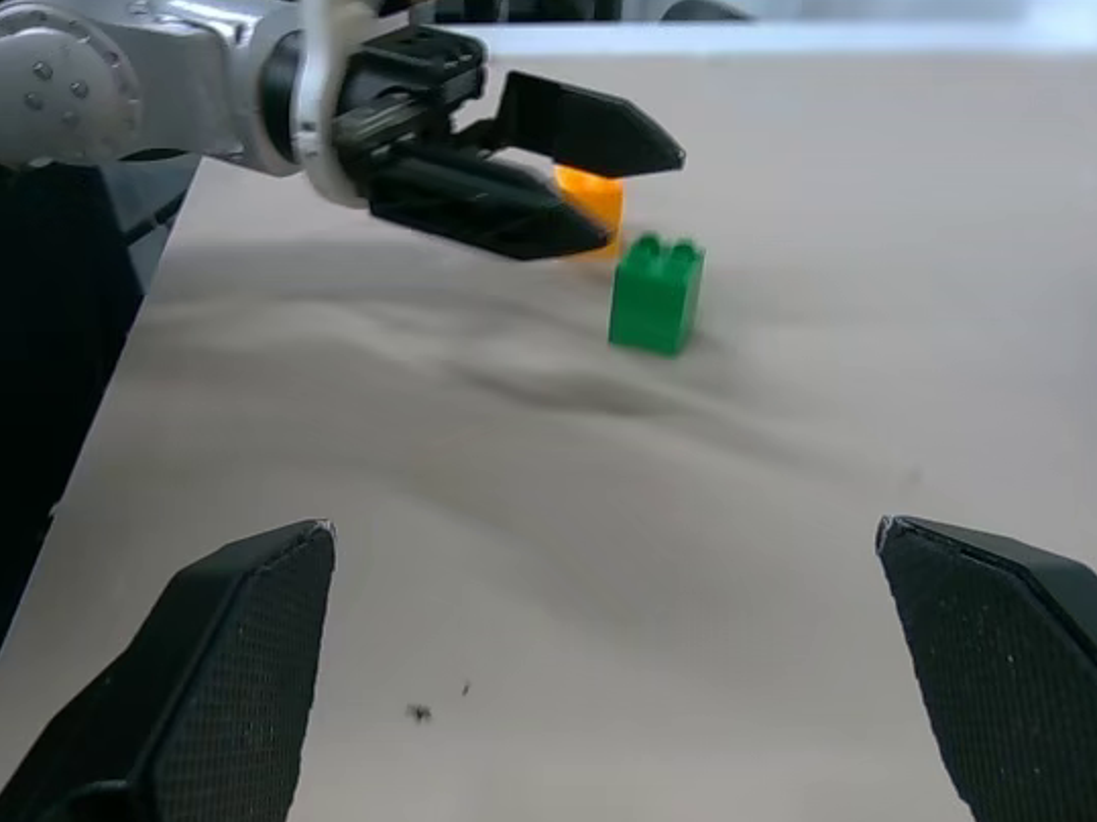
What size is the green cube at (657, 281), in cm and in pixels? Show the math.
Actual size ≈ 4.5 cm
Edge pixels: (647, 348), (663, 243)
Size in the image = √((663 − 647)² + (348 − 243)²) = 106 px
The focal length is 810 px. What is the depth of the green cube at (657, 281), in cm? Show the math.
Depth = focal length × actual size ÷ size in the image = 810 × 4.5 ÷ 106 = 34.4 cm
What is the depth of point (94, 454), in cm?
30.7
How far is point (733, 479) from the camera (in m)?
0.291
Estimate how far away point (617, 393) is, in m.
0.330
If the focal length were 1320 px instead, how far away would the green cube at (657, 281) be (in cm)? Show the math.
Depth = focal length × actual size ÷ size in the image = 1320 × 4.5 ÷ 106 = 56.0 cm
